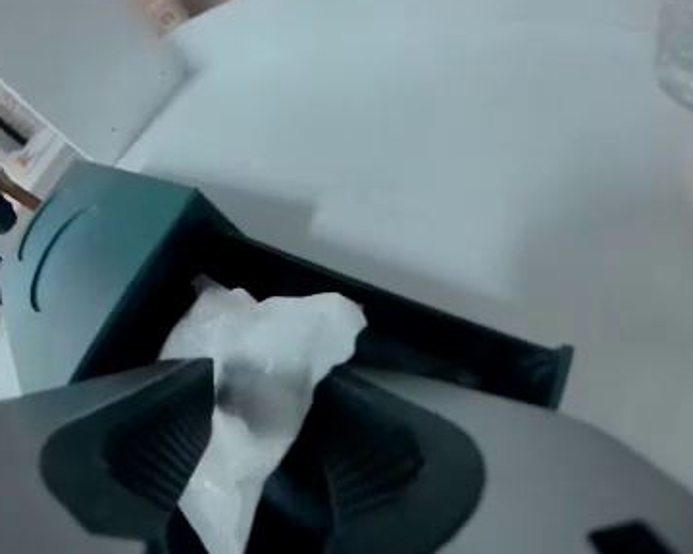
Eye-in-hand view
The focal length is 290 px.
Subtracting the depth of pixel (501, 304) from that of pixel (147, 64) gives 137 millimetres.
The distance from pixel (353, 195) to pixel (501, 304) is 112 millimetres.
Pixel (226, 102) is more remote from the camera than pixel (353, 195) by 84 millimetres.
When pixel (351, 154) and pixel (195, 406) are compared by camera distance, the farther is pixel (351, 154).
Pixel (374, 160) is at a depth of 199 millimetres.
